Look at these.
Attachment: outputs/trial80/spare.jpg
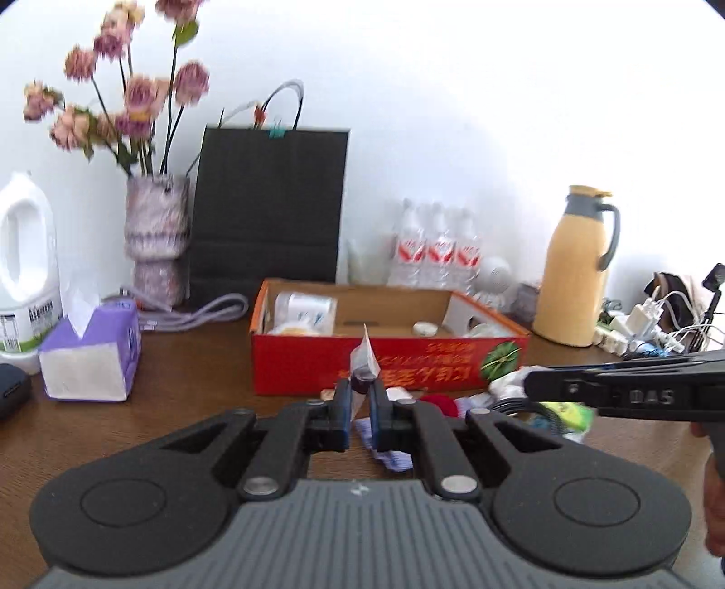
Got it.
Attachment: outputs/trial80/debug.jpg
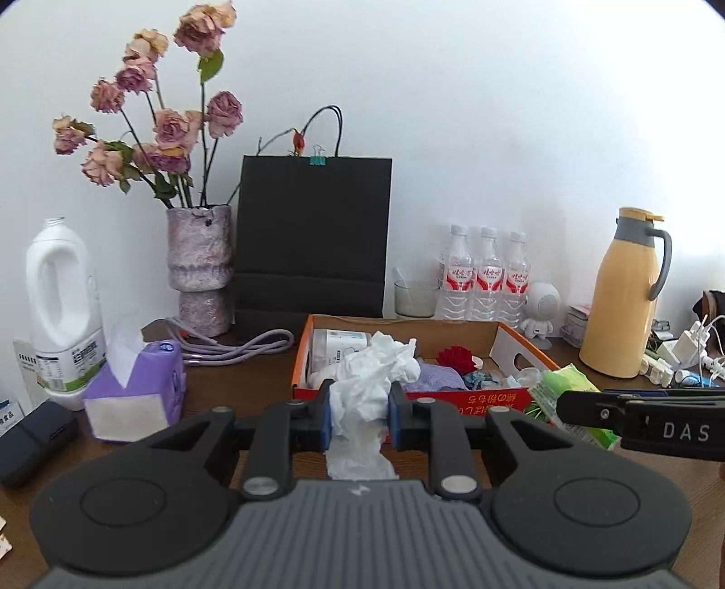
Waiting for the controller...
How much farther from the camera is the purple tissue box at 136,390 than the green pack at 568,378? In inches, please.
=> 3.6 inches.
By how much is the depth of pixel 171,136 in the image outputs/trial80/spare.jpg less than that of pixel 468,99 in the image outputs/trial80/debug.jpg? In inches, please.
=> 4.8 inches.
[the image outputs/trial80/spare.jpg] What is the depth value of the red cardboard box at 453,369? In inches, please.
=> 14.4 inches.
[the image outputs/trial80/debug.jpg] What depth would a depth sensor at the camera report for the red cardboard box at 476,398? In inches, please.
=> 12.9 inches.
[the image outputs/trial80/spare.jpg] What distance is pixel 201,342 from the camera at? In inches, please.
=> 16.9 inches.
